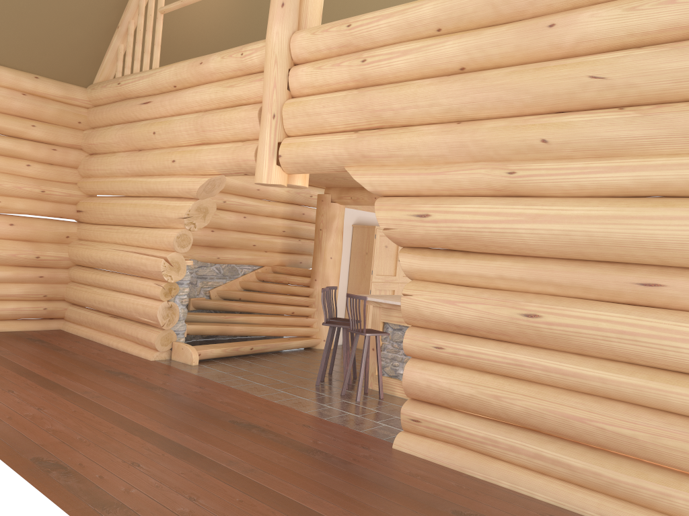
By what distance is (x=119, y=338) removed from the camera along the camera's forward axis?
958cm

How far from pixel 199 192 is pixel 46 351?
10.8 feet

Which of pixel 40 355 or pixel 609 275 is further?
pixel 40 355

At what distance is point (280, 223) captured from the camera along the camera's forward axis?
39.5 ft

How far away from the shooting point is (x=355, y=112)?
6.45 m

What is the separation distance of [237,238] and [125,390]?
467 cm

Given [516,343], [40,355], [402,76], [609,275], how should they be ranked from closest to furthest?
1. [609,275]
2. [516,343]
3. [402,76]
4. [40,355]

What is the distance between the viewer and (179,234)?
875cm

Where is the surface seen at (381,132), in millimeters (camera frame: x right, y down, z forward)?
(390, -1311, 6235)

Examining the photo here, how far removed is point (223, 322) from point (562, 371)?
22.2 ft

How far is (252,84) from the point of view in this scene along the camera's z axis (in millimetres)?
7687

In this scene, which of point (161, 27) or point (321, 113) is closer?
point (321, 113)

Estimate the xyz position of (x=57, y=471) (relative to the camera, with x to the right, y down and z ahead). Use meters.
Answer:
(-2.16, 1.61, 4.49)

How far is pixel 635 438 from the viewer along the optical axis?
4384 mm

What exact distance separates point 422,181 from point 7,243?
7675mm

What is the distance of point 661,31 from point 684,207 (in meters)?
1.40

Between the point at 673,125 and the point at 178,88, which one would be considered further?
the point at 178,88

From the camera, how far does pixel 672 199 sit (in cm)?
443

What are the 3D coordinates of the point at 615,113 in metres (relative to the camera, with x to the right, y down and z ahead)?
(2.13, -1.13, 4.68)

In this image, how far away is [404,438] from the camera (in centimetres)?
574

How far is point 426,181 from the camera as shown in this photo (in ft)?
19.1

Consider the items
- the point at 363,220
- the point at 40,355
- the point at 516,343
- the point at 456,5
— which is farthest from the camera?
the point at 363,220

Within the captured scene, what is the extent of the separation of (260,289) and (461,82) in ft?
22.5
